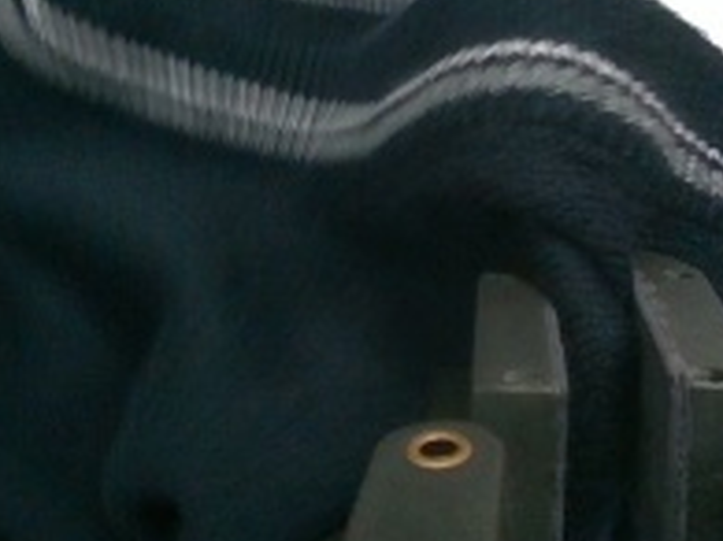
Estimate depth: the surface at column 706, row 120.
A. 13.1 centimeters
B. 46.6 centimeters
C. 24.7 centimeters
D. 87.9 centimeters
A. 13.1 centimeters
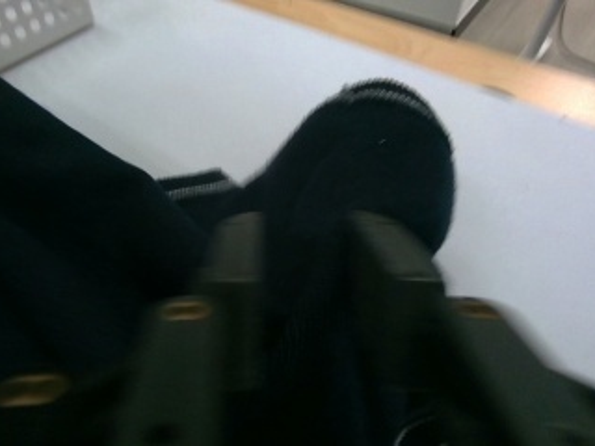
Estimate depth: the surface at column 372, row 305.
A. 17.9 centimeters
B. 9.4 centimeters
B. 9.4 centimeters
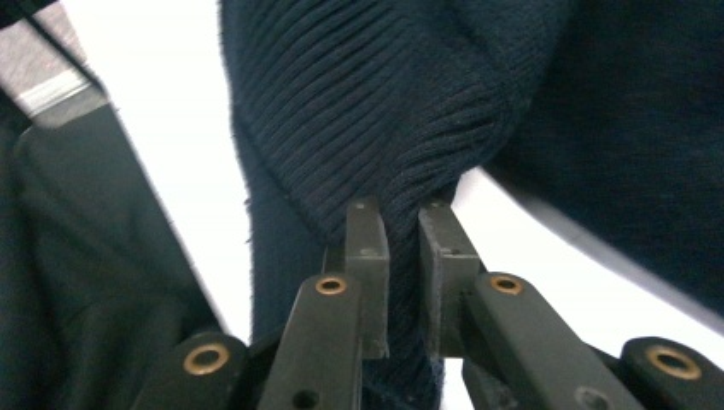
Estimate depth: the surface at column 38, row 183.
A. 26.2 centimeters
B. 17.4 centimeters
A. 26.2 centimeters
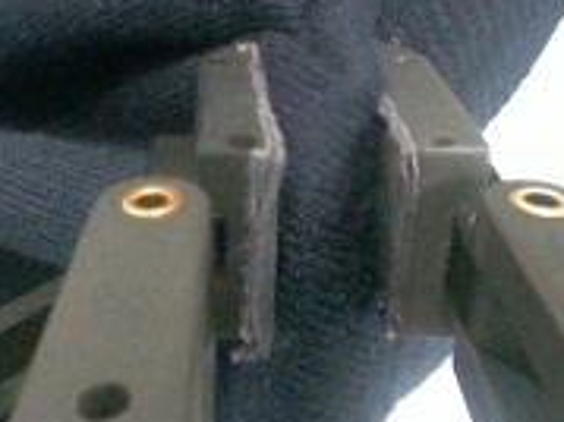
Estimate depth: the surface at column 102, row 414.
A. 5.8 centimeters
B. 10.2 centimeters
A. 5.8 centimeters
